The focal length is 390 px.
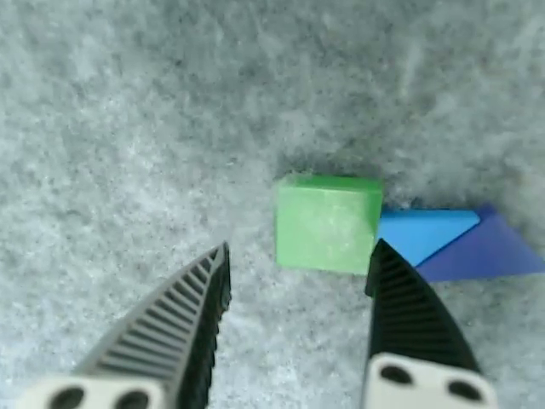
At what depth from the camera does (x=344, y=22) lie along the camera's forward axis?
105 mm

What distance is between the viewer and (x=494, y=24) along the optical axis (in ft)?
0.353

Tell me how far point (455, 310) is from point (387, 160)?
82 millimetres

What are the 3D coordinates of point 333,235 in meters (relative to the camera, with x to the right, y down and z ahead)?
(0.023, 0.011, 0.128)

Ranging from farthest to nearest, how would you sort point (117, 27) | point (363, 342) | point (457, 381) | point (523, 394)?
point (523, 394) > point (363, 342) > point (117, 27) > point (457, 381)

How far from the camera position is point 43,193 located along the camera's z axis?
124mm

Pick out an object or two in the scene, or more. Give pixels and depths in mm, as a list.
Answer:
- green square (328, 223): 125 mm
- purple triangle (485, 252): 139 mm
- blue triangle (423, 233): 133 mm

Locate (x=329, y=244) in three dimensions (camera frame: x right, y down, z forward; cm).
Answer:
(2.2, 1.5, 13.0)

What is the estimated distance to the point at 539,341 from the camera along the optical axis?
18.8 centimetres

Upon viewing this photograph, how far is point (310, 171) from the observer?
127 mm

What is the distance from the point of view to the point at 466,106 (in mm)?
119

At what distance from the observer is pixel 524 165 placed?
131 mm

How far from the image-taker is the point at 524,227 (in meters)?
0.146

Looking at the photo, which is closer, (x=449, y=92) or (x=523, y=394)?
(x=449, y=92)

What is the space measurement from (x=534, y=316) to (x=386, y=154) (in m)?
0.119

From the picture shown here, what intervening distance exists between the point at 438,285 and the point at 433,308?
0.071 m

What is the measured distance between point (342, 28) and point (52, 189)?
0.329 feet

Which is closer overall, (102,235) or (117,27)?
(117,27)
